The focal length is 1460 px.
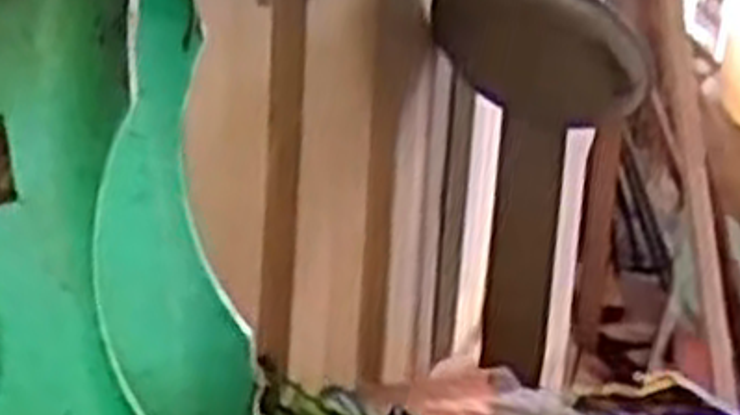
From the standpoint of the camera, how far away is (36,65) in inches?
25.52

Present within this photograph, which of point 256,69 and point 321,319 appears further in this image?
point 321,319

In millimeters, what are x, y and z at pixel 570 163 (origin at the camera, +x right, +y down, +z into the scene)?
(231, -51, 1702)

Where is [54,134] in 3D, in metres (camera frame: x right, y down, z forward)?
(-0.140, -0.033, 0.641)

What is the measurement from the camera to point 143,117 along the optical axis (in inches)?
32.96

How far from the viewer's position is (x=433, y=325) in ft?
6.028

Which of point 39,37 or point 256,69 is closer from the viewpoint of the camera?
point 39,37

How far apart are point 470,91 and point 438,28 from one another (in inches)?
3.20

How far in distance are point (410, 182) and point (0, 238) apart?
1066mm

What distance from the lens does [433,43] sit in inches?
62.91

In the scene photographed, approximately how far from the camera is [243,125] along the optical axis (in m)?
1.351

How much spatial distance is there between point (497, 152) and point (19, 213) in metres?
1.092

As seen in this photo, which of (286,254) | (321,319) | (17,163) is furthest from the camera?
(321,319)

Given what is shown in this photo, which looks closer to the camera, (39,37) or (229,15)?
(39,37)

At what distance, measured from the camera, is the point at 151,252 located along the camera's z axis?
2.765 feet

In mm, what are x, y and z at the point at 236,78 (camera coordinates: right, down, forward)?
(-122, -117, 1321)

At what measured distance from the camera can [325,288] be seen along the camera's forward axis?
1.620 metres

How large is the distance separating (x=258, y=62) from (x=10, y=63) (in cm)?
66.5

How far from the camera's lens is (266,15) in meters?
1.286

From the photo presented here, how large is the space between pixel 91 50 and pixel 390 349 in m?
1.102

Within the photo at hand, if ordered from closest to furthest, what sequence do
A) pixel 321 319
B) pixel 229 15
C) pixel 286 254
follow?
pixel 229 15, pixel 286 254, pixel 321 319

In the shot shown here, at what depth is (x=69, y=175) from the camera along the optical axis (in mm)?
643

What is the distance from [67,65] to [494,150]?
108.7 centimetres
